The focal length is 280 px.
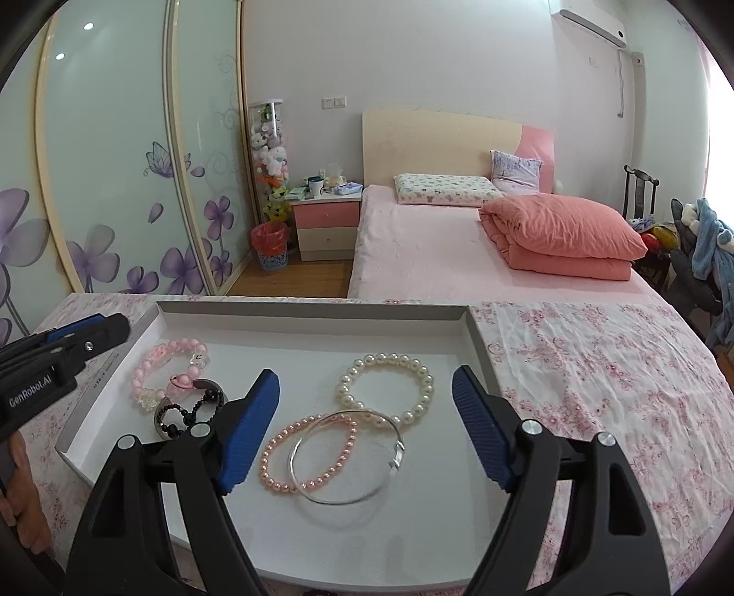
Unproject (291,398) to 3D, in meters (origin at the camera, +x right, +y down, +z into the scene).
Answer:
(-0.056, 0.075, 0.199)

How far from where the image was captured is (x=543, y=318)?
266 mm

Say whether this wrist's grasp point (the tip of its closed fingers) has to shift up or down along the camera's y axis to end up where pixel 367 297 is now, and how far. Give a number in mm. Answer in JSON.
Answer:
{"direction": "up", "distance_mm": 38}

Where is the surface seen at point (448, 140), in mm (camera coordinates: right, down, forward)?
(580, -1109, 1716)

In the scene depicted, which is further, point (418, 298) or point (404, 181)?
point (404, 181)

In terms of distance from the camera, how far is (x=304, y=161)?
6.278 ft

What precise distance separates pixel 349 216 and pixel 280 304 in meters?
1.618

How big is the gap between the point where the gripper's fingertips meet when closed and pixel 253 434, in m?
0.062

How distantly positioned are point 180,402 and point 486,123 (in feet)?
7.261

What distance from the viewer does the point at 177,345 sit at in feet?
0.759

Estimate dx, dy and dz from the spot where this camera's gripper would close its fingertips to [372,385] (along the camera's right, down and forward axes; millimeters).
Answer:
(4, 30, 77)

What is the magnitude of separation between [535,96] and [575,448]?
246.7 cm

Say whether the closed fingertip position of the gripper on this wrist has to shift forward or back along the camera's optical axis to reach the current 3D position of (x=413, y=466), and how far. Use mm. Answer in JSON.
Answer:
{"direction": "forward", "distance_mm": 23}

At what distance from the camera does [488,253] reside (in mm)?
1068

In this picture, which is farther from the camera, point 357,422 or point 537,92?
point 537,92

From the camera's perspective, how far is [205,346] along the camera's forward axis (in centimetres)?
23.4

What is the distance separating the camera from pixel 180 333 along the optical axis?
0.826 ft

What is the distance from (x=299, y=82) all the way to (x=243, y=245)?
1300mm

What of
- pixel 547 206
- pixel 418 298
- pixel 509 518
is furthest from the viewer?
pixel 547 206

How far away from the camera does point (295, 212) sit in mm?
1787

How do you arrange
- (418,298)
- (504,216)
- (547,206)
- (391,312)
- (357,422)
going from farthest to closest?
(504,216) > (547,206) > (418,298) > (391,312) > (357,422)

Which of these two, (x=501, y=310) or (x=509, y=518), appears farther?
(x=501, y=310)

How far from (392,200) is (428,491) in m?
1.661

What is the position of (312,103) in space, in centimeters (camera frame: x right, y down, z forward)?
(-39.1, -139.6, 166.3)

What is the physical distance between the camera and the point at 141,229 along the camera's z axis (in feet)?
3.072

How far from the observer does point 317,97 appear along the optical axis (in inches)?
64.40

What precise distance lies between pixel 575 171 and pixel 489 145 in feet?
2.978
